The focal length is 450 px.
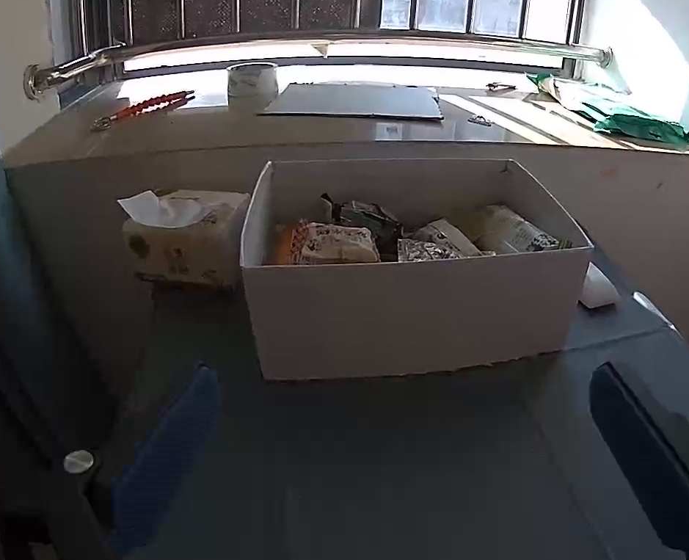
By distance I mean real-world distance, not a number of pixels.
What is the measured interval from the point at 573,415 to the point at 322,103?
581mm

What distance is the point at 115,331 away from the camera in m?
0.698

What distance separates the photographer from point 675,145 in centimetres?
59.7

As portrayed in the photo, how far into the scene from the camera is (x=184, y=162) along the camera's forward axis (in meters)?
0.540

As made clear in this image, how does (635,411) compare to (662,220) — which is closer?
(635,411)

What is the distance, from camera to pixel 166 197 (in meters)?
0.500

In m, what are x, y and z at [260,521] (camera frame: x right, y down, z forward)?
(-0.064, 0.170, 0.283)

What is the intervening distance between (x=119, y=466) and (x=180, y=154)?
1.723 feet

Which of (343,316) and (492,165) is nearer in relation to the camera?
(343,316)

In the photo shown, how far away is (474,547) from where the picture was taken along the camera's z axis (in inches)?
10.23

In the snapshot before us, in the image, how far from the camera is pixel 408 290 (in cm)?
33.7

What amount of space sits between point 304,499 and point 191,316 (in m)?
0.236

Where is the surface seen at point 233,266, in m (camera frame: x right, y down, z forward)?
(-0.122, -0.013, 0.488)

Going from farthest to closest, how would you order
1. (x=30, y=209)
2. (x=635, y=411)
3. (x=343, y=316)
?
1. (x=30, y=209)
2. (x=343, y=316)
3. (x=635, y=411)

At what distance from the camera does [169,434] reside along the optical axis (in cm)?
9.1

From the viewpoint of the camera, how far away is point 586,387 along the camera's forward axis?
365mm

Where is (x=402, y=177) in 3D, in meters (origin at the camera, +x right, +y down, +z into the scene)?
(0.065, -0.116, 0.502)

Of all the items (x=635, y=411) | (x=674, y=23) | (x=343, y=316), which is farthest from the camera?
(x=674, y=23)

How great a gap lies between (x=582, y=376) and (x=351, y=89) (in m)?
0.620

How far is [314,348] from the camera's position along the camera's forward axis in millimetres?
367

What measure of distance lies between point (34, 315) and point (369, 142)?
55.5 centimetres

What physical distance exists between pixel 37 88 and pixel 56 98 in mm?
102

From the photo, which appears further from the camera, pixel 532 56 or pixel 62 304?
pixel 532 56
